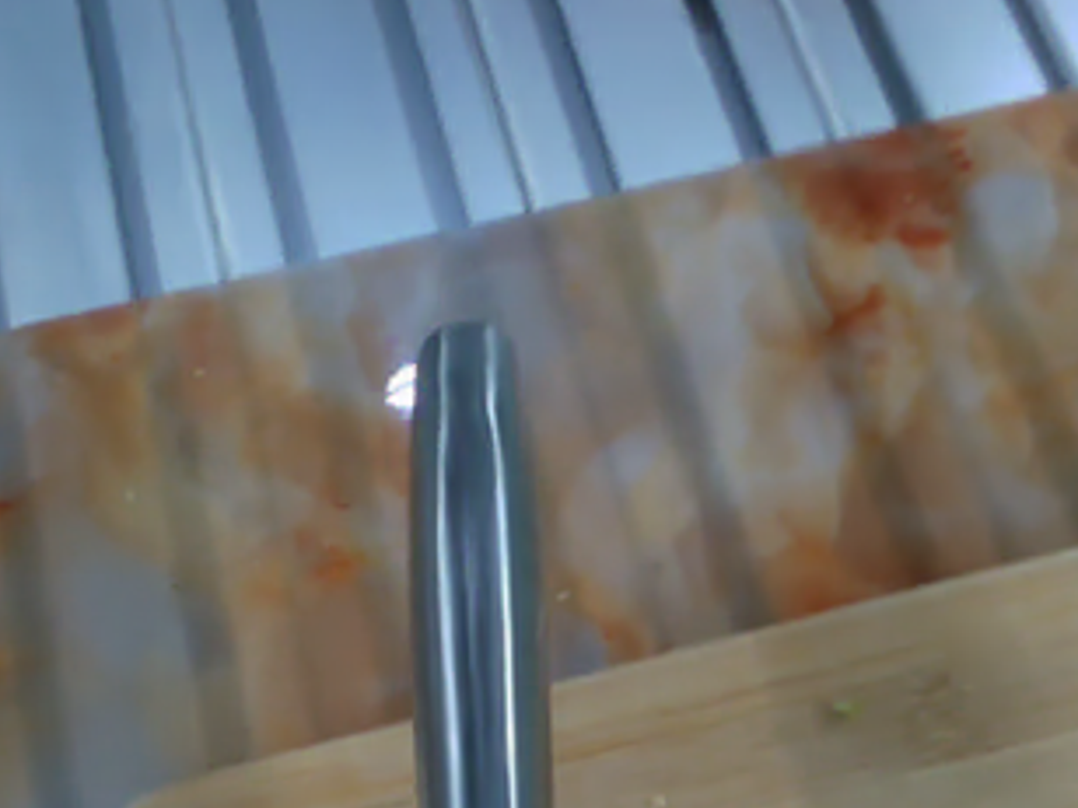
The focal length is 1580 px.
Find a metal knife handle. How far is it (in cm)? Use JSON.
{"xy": [477, 575], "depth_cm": 15.4}
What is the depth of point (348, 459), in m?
0.378
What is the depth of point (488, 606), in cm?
15.4
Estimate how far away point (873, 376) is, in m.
0.377
